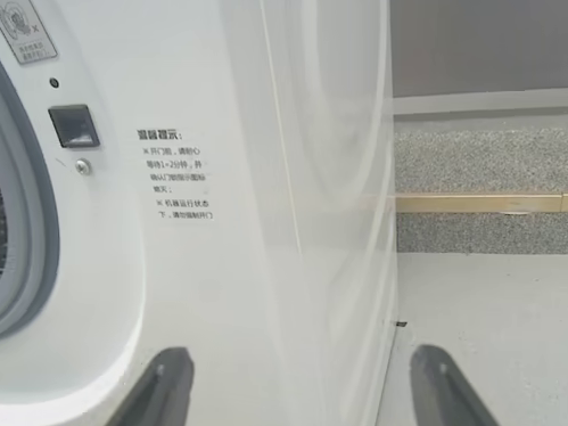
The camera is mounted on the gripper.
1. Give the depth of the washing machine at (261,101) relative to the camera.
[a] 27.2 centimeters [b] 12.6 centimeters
[a] 27.2 centimeters
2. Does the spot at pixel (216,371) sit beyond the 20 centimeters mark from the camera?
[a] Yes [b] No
[a] Yes
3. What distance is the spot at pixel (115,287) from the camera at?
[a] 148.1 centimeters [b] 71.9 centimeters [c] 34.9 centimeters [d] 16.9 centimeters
[c] 34.9 centimeters
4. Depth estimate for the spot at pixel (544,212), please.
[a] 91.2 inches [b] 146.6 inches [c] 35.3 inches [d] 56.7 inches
[c] 35.3 inches
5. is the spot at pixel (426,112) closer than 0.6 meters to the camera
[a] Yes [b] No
[b] No
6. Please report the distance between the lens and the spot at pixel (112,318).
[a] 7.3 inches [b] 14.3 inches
[b] 14.3 inches
